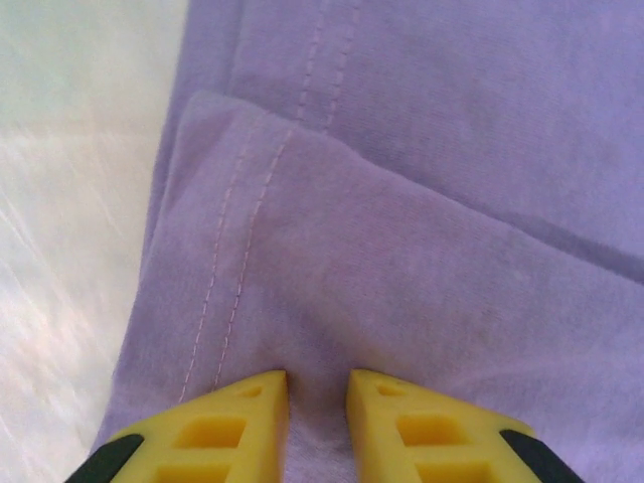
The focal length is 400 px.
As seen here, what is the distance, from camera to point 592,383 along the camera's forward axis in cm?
10.1

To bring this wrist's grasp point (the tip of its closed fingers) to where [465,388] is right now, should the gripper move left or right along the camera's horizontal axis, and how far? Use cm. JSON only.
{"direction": "right", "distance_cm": 3.7}

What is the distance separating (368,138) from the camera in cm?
9.3

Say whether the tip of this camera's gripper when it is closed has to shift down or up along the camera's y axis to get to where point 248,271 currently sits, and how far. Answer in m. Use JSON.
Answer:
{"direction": "up", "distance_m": 0.028}

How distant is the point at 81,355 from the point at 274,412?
57 millimetres

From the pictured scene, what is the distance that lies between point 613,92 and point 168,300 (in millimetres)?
116

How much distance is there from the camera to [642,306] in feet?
0.32

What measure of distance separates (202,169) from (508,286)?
0.259 feet

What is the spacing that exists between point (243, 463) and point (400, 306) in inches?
2.07

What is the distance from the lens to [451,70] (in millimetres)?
91

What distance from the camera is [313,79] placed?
0.09 meters

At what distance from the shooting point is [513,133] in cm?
9.2

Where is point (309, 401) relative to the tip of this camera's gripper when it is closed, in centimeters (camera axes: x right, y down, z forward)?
(-0.3, 0.5, 0.7)

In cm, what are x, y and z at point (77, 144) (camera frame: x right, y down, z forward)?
(-5.4, -2.2, 8.8)

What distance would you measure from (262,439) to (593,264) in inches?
3.50

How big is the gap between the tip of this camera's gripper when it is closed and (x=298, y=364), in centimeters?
0.9

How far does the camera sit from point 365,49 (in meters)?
0.09

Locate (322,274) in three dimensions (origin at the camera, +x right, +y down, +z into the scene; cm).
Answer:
(0.1, 0.7, 9.4)

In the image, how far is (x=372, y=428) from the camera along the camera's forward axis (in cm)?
6.7

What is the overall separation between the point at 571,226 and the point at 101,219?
0.11 m

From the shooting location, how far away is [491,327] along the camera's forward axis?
97 millimetres

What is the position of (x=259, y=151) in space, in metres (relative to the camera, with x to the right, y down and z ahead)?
(-0.013, -0.021, 0.091)
